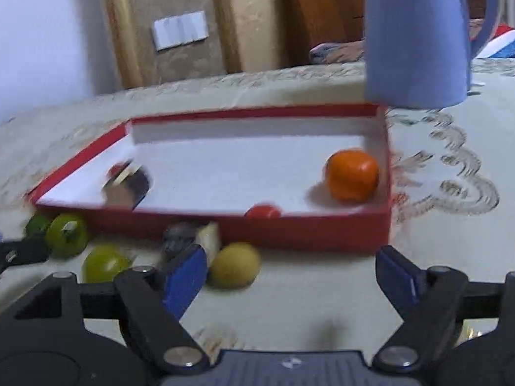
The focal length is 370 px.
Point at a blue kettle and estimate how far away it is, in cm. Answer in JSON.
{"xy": [420, 52], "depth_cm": 43.2}
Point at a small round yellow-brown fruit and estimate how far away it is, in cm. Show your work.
Position in the image: (236, 263)
Edges: (232, 288), (237, 242)
Size in the image = sqrt((237 - 232)^2 + (288 - 242)^2) = 46 px
Physical size ≈ 2.8 cm
Distance from the camera = focal length * physical size / size in the image = 370 * 2.8 / 46 = 22.5 cm
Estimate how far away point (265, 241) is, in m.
0.237
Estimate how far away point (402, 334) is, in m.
0.064
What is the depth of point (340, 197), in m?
0.277
